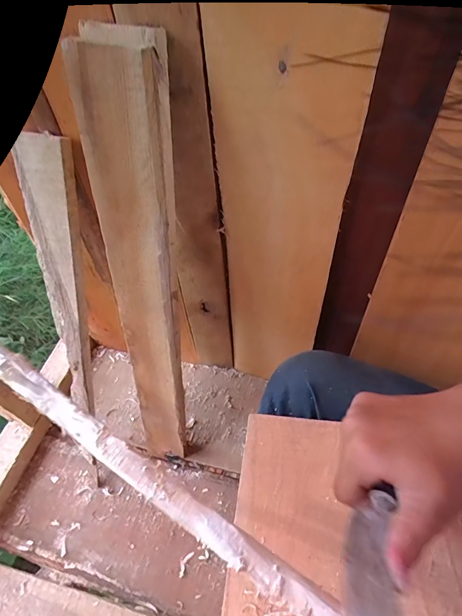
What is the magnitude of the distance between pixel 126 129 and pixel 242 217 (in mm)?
141

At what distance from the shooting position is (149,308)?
0.39 metres

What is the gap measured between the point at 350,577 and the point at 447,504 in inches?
2.98

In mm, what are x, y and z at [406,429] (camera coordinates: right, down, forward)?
(113, 78, 246)

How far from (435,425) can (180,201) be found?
0.957 ft

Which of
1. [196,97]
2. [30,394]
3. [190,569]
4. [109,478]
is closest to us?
[30,394]

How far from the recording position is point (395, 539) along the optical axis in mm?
200

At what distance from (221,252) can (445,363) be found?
0.32 metres

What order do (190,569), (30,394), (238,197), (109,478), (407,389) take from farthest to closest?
1. (109,478)
2. (190,569)
3. (407,389)
4. (238,197)
5. (30,394)

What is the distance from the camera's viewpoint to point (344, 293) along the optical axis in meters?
0.45

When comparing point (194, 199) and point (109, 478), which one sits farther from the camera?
point (109, 478)

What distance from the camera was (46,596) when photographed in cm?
47.8

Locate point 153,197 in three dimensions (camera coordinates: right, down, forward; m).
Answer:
(-0.063, -0.090, 0.312)

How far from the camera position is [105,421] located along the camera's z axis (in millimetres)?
609

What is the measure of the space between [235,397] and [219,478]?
0.12 metres

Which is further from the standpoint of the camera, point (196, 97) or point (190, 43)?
point (196, 97)

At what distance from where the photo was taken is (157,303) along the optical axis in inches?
15.07

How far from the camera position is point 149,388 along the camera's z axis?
472 millimetres

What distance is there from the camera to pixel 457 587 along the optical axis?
276 mm

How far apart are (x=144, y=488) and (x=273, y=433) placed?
0.19 m

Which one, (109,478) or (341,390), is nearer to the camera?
(341,390)

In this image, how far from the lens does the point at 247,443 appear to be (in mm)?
366

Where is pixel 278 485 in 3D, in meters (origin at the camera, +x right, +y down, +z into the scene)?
(0.041, 0.156, 0.336)
